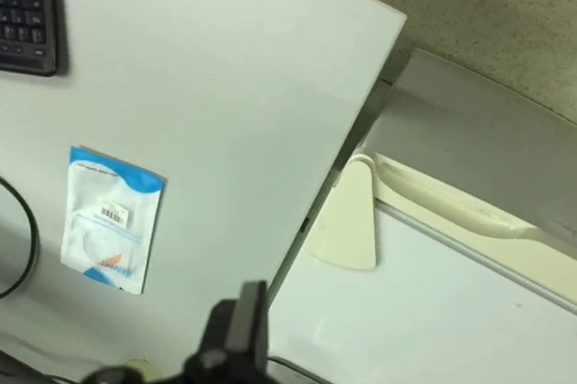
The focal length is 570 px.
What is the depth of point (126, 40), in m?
0.616
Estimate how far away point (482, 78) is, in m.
1.173
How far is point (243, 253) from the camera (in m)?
0.703
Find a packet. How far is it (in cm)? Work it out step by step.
Pixel: (110, 223)
Edge pixels: (65, 211), (154, 230)
Apparent size = √((154 − 65)² + (230 − 211)²) = 91 px
Physical size ≈ 12.2 cm
Depth = focal length × physical size ÷ apparent size = 570 × 12.2 ÷ 91 = 76.4 cm
